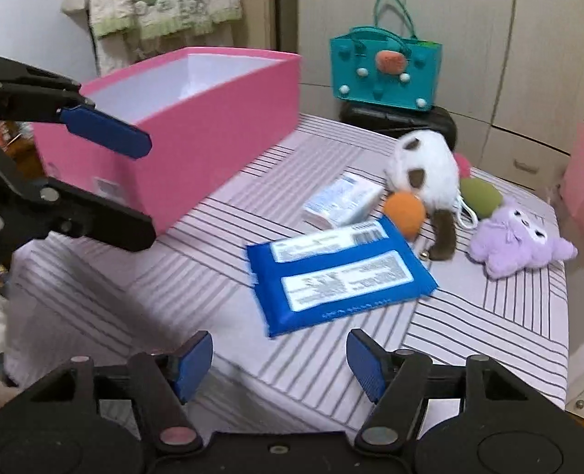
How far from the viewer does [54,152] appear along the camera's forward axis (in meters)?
0.29

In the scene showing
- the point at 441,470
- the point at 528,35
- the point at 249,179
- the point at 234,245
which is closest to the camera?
the point at 441,470

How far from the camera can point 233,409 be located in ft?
0.60

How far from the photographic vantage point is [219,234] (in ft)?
0.98

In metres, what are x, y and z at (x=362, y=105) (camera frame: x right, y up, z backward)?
(0.207, 0.388, -0.940)

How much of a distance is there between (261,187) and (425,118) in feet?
2.45

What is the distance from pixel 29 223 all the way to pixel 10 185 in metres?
0.01

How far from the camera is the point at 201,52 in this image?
0.47 m

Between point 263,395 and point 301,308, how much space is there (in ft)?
0.20

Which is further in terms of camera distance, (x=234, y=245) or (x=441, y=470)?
(x=234, y=245)

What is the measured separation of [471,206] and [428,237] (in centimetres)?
6.8

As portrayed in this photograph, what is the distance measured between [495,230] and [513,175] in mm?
1035

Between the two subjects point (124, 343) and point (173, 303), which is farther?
point (173, 303)

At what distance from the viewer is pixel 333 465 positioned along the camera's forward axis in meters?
0.05

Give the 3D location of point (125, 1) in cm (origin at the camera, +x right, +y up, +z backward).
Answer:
(-47.0, 70.2, -73.0)

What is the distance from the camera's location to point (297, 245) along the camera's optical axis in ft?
0.85

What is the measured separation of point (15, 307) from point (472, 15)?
1.24 m

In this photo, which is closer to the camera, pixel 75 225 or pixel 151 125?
pixel 75 225

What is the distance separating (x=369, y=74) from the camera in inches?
34.47

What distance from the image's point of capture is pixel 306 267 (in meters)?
0.24

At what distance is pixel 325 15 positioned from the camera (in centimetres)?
95.8

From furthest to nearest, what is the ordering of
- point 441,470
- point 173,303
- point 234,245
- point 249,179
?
point 249,179 > point 234,245 > point 173,303 > point 441,470

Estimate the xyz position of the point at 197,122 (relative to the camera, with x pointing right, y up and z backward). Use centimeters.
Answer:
(-8.4, 10.5, -28.9)
